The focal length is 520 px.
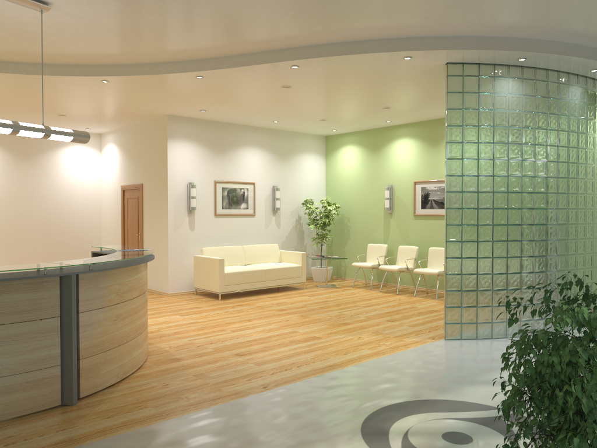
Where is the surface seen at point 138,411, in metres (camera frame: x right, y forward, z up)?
(-1.25, 4.05, -1.47)

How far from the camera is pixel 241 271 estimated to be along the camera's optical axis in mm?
9387

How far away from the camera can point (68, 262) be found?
433cm

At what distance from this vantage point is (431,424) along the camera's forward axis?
3804 mm

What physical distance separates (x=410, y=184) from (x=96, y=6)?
7071 mm

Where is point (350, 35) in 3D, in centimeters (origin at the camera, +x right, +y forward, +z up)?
(57, 570, 207)

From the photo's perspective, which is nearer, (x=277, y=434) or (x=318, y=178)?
(x=277, y=434)

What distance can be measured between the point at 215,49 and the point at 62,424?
435 centimetres

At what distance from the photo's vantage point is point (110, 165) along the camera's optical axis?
37.8ft

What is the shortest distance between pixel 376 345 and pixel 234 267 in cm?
423

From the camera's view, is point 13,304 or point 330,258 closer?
point 13,304

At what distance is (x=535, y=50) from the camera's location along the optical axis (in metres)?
5.81

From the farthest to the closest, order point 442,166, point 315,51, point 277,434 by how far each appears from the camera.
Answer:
point 442,166
point 315,51
point 277,434

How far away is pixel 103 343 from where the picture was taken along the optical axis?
178 inches

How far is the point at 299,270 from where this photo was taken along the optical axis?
33.9 ft

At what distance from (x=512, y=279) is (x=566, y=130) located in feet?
6.81

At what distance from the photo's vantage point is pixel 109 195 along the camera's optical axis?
11585 millimetres

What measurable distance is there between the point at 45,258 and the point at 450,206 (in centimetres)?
883

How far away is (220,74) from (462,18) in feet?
10.1

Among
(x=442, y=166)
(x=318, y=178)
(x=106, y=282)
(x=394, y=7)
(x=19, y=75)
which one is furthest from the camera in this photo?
(x=318, y=178)

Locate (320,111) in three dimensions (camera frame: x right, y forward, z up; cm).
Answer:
(40, 919, 201)

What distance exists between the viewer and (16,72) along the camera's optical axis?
6.72 metres

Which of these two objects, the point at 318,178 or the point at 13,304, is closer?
the point at 13,304
